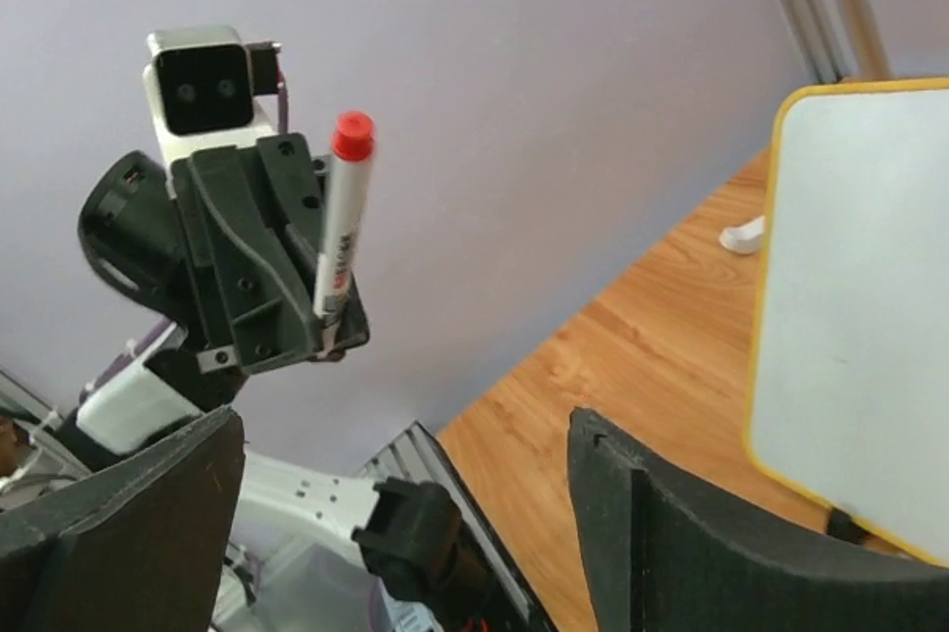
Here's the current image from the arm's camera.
Give me the side offset to the whiteboard located at <930, 356>, measured from the fingertips. Reply in plain English.
The sideways correction needed to align the end effector with the whiteboard located at <930, 356> is 29.2cm to the right.
Compute the distance from the fingertips to the marker located at <351, 142>. Reply in plain English.
From the end effector fingertips to the marker located at <351, 142> it is 6.8cm.
What is the remaining forward travel for the fingers to reach the whiteboard located at <930, 356>? Reply in plain English.
Looking down the gripper's axis, the fingertips are behind the whiteboard located at <930, 356> by 16.1cm.
